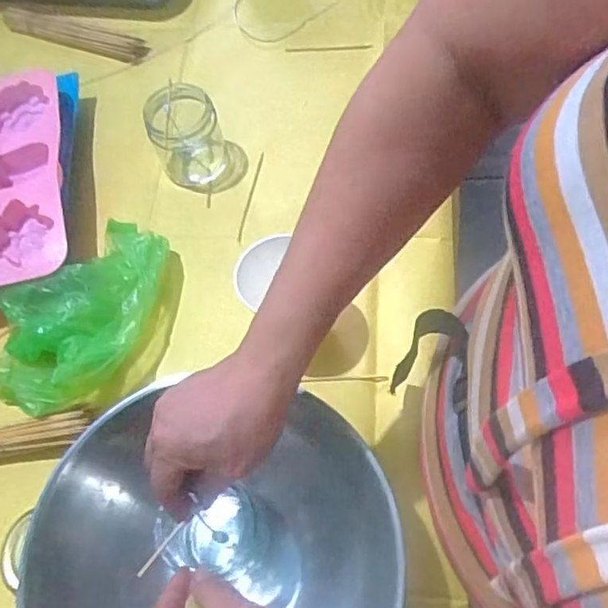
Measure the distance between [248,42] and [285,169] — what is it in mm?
196

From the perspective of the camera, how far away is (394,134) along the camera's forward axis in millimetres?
289

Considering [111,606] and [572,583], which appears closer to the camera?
[572,583]

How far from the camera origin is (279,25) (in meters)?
0.72

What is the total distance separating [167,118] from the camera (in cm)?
57.0

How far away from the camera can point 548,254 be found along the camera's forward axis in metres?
0.21

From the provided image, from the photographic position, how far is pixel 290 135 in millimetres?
657

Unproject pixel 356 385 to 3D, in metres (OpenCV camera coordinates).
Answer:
(0.045, 0.069, 0.513)

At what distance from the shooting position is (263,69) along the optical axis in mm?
697

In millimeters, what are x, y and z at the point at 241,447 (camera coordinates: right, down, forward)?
(-35, 80, 338)

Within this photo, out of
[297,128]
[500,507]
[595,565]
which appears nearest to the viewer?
[595,565]

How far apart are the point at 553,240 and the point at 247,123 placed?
1.664ft

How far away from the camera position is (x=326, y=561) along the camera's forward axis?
43.1 cm

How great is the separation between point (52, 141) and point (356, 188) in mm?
423

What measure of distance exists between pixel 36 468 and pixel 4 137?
0.34 m

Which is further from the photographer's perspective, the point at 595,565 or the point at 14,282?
the point at 14,282

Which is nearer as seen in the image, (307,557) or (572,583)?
(572,583)

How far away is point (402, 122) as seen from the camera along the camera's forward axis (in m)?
0.29

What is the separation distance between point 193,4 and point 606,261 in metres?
0.69

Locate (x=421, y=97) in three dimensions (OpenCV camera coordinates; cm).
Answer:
(5.4, -9.5, 27.9)

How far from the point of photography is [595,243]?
19.1 cm

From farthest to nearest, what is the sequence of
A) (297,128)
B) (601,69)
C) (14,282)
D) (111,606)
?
(297,128), (14,282), (111,606), (601,69)

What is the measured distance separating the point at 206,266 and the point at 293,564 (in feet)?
0.92
